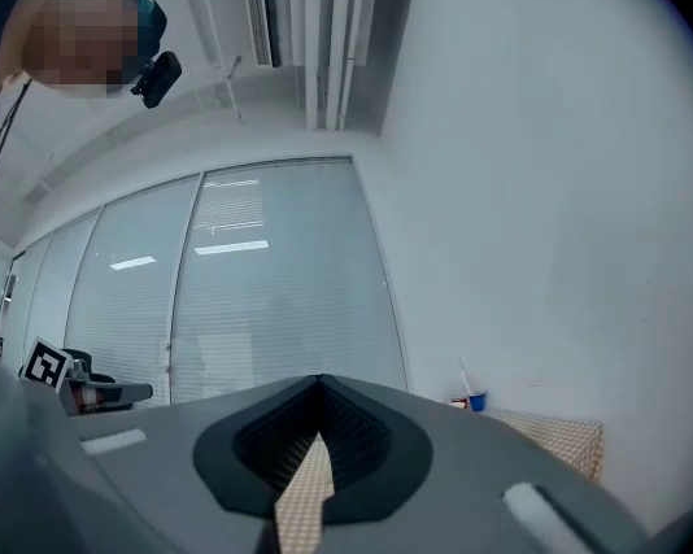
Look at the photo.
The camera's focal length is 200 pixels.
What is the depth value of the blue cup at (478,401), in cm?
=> 64.2 cm
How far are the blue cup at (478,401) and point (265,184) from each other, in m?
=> 1.548 m
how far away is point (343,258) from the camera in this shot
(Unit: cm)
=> 96.2 cm
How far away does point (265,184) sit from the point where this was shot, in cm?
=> 107.2 cm
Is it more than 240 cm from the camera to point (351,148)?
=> No
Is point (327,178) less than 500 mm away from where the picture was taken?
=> No
